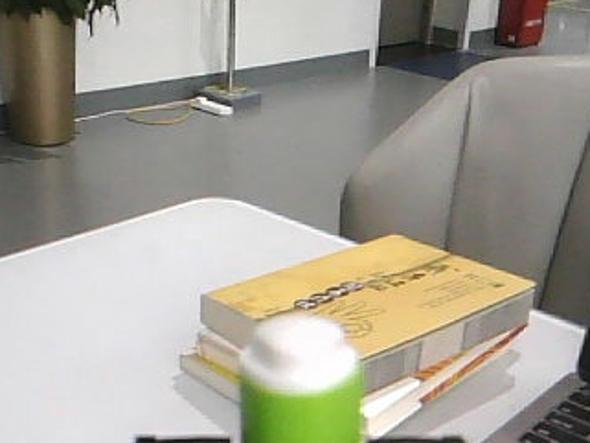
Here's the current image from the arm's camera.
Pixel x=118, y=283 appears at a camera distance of 807 mm.
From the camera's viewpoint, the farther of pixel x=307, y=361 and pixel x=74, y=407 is pixel x=74, y=407.
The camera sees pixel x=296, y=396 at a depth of 100 mm.
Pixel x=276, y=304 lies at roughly 640 mm from the camera.
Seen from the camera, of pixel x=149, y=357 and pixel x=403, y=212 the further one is pixel x=403, y=212.
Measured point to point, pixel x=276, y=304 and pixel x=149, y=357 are 120 mm apart.
